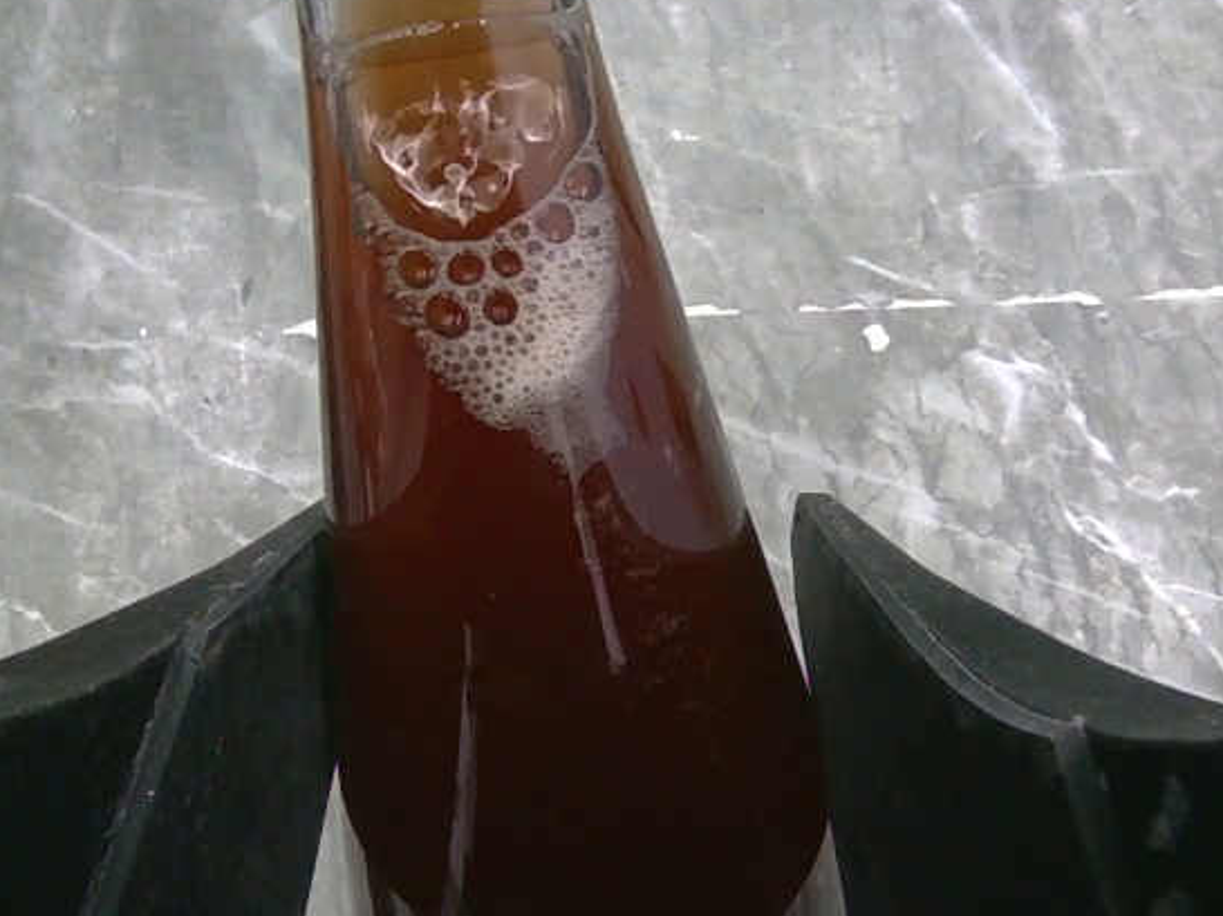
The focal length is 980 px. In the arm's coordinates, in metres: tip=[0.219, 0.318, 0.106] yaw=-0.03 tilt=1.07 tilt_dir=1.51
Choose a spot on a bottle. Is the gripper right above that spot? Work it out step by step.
Bottle: at (572, 708)
Spot straight below the gripper: (582, 513)
Error right in the picture ~ -0.001 m
Error up in the picture ~ -0.023 m
Picture right, in the arm's axes = (cos(yaw), sin(yaw)) = (cos(-0.03), sin(-0.03)) = (1.000, -0.030)
Picture up, in the arm's axes = (-sin(yaw), cos(yaw)) = (0.030, 1.000)
Move = error right * picture right + error up * picture up = -0.001 * (1.000, -0.030) + (-0.023) * (0.030, 1.000) = (-0.002, -0.023) m
Target = tip + move = (0.219, 0.318) + (-0.002, -0.023) = (0.217, 0.295) m
Length of the move = sqrt((-0.002)**2 + (-0.023)**2) = 0.023 m
Lined up (within 0.02 m)? 0.023 >= 0.02, so no
